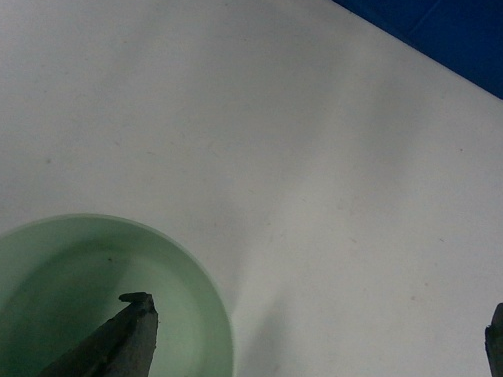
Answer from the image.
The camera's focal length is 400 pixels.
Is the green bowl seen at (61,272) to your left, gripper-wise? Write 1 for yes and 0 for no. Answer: 1
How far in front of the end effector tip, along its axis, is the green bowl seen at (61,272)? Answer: 7.0 cm.
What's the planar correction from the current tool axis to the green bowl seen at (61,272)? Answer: Left by 11.6 cm; down by 4.4 cm.
